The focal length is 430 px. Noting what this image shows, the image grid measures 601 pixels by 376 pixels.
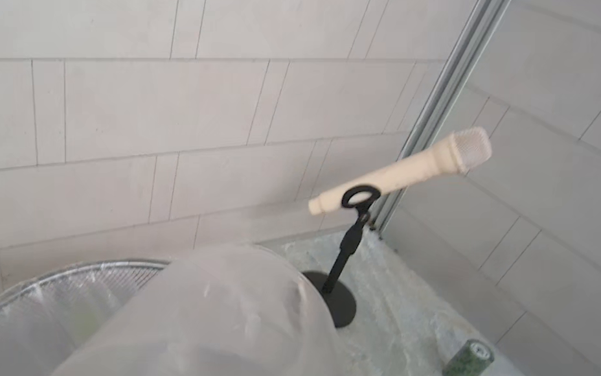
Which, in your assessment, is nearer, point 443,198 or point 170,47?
point 170,47

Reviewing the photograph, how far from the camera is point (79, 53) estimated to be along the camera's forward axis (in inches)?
18.83

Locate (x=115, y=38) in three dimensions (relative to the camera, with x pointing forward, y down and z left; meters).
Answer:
(0.498, -0.169, 0.223)

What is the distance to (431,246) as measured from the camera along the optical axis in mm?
998

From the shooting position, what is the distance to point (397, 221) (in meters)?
1.054

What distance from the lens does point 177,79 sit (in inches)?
22.77

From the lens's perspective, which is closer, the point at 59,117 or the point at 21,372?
the point at 21,372

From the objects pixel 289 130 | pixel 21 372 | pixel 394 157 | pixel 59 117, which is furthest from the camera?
pixel 394 157

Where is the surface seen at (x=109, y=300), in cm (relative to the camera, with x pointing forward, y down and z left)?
(30.7, 8.1, 14.8)

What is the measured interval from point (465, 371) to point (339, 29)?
50.6 centimetres

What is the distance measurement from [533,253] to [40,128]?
816 mm

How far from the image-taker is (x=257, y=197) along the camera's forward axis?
2.611 feet

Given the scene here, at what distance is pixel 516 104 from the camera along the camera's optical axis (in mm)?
871

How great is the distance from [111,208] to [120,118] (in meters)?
0.141

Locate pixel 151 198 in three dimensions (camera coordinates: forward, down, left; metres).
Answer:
(0.655, 0.015, 0.238)

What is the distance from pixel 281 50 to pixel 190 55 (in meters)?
0.145

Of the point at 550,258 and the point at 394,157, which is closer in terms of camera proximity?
the point at 550,258

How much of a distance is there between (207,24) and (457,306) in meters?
0.716

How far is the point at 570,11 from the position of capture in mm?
807

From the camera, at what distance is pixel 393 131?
0.922 metres

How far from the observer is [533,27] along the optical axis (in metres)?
0.841

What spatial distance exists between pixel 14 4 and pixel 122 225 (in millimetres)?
334

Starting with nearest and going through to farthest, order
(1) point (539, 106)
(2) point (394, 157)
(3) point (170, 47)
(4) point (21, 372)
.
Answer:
(4) point (21, 372) < (3) point (170, 47) < (1) point (539, 106) < (2) point (394, 157)
